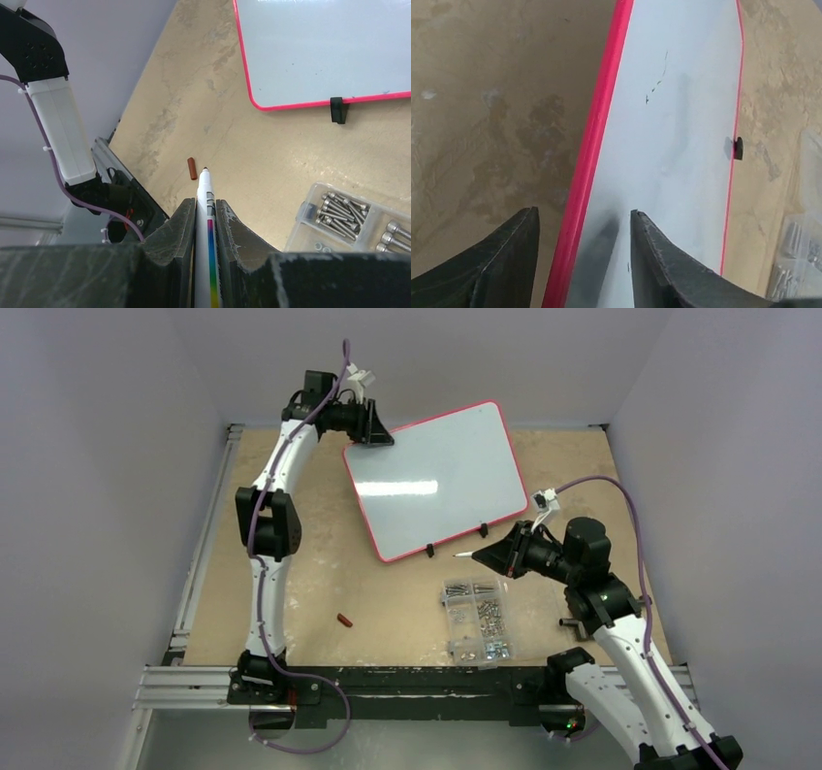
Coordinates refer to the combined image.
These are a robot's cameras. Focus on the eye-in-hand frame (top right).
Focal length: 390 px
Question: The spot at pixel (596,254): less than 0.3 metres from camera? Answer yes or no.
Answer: Yes.

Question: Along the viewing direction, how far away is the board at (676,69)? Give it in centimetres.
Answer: Around 23.8 centimetres.

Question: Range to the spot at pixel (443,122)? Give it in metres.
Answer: It's 0.290 metres away.

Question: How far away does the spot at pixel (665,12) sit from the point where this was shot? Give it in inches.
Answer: The spot at pixel (665,12) sits about 8.3 inches away.

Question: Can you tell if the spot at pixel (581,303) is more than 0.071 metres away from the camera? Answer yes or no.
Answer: Yes.

